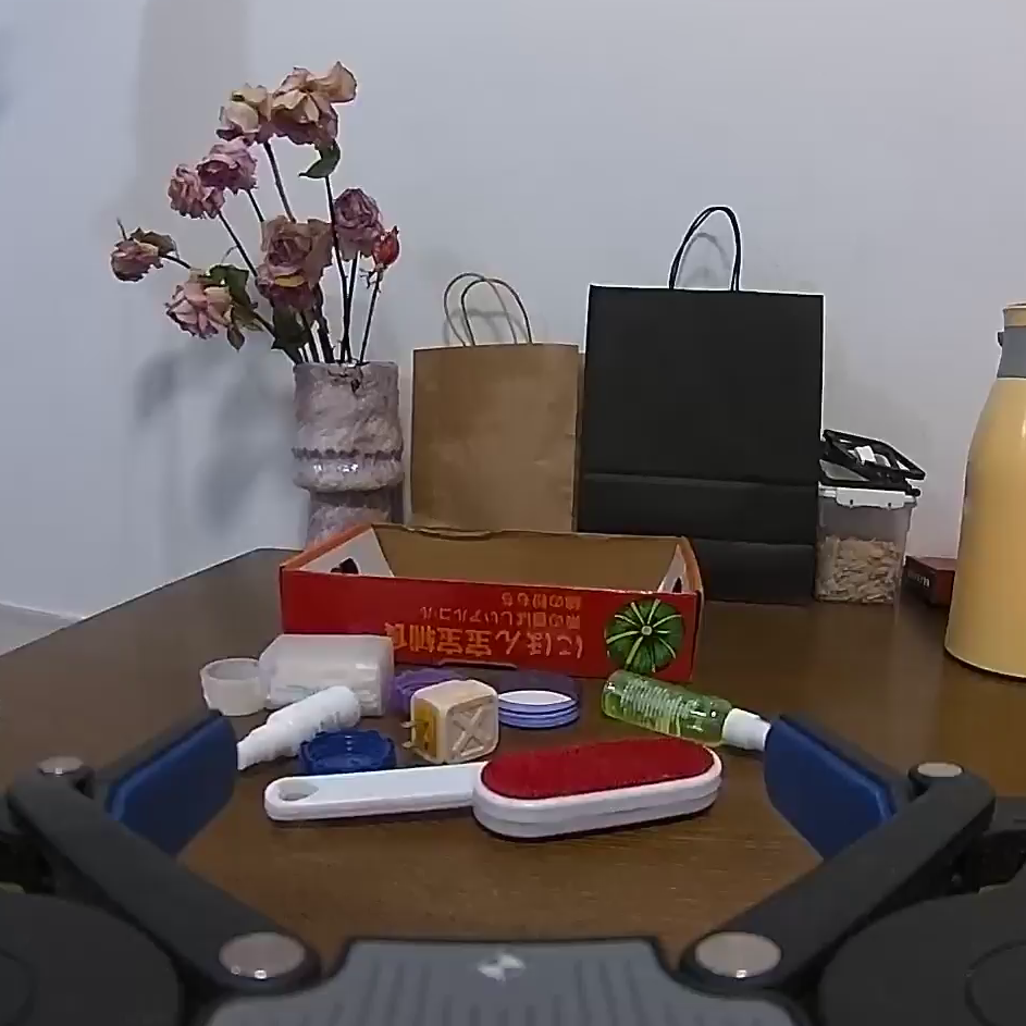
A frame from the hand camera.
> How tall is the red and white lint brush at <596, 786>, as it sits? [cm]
about 3.0 cm
